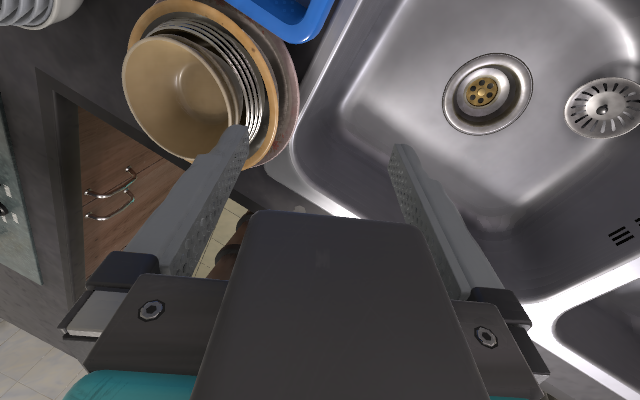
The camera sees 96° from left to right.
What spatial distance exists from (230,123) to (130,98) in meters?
0.105

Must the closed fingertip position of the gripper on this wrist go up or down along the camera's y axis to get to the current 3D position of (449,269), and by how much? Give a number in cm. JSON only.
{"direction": "down", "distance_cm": 5.1}

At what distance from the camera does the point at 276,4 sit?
0.845ft

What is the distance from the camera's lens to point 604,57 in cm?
36.6

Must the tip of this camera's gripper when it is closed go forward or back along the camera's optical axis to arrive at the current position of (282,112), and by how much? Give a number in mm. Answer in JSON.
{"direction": "forward", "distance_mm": 171}

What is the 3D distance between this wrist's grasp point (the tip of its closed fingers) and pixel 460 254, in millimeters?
97

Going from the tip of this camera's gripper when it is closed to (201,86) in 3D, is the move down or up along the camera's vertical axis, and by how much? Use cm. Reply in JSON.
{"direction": "up", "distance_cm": 8.6}

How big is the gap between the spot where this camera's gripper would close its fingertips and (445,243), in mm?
91

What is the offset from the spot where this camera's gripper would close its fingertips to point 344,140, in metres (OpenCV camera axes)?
(0.042, -0.073, 0.337)

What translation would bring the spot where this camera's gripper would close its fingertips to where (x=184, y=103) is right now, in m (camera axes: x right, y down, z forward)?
(-0.145, -0.074, 0.144)

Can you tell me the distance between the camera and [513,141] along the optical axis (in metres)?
0.449

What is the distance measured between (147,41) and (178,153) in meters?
0.100

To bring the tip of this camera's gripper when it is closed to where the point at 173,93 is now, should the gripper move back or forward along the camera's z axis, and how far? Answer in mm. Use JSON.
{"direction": "forward", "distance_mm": 136}

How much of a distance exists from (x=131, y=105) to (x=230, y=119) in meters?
0.105

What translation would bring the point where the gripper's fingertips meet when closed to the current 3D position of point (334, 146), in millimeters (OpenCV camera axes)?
(24, -59, 315)

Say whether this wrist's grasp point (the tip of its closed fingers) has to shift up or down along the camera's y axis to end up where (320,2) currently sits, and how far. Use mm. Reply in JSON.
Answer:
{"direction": "up", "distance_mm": 124}

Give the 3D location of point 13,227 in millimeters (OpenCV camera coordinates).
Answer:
(-737, 66, 697)

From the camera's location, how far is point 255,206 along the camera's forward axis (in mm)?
454

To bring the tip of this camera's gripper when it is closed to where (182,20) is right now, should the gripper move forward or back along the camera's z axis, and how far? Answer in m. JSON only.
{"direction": "forward", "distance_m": 0.084}

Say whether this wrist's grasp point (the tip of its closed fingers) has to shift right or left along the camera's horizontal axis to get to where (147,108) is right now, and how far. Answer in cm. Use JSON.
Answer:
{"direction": "left", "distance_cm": 17.1}
